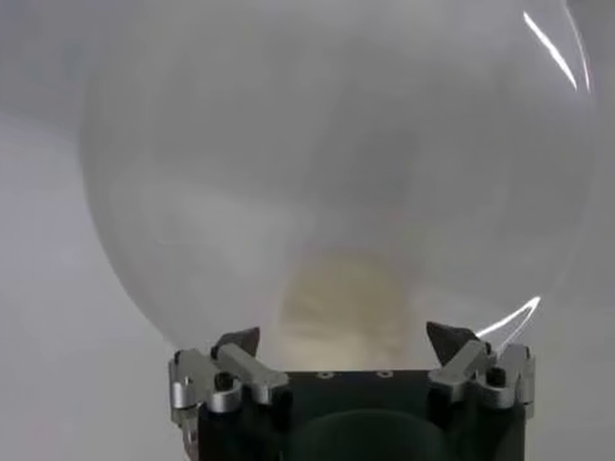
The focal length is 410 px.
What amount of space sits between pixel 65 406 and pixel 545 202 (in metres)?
0.35

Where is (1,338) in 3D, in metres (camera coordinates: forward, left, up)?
(0.268, 0.194, -0.069)

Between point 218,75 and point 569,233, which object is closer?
point 218,75

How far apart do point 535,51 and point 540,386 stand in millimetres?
235

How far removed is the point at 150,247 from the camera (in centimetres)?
26.3

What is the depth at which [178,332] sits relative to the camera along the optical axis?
10.59 inches

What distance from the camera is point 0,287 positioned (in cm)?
26.5

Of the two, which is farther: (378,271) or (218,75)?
(378,271)

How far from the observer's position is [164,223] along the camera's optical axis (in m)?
0.26

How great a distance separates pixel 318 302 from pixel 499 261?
128 millimetres

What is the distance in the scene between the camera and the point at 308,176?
26.5cm

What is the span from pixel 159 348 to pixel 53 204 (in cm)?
11.2

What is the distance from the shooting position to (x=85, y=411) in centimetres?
27.6

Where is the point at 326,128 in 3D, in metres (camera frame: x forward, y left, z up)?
(0.263, -0.012, 0.064)

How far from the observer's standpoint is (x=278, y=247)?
0.27 meters

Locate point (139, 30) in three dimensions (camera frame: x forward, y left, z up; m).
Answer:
(0.240, 0.095, 0.114)

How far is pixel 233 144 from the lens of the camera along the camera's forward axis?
254 mm

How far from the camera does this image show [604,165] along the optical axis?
282 millimetres

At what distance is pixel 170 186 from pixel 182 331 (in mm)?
93

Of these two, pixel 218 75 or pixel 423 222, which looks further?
pixel 423 222

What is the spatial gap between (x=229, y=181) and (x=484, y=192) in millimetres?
168
